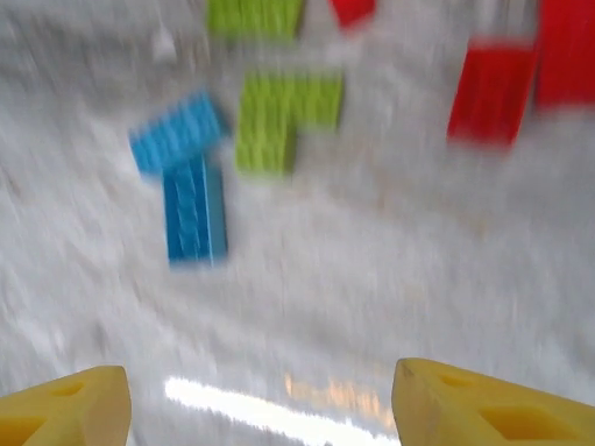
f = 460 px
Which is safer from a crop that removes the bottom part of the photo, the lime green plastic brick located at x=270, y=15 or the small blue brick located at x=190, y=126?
the lime green plastic brick
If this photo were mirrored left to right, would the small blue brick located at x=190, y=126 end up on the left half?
no
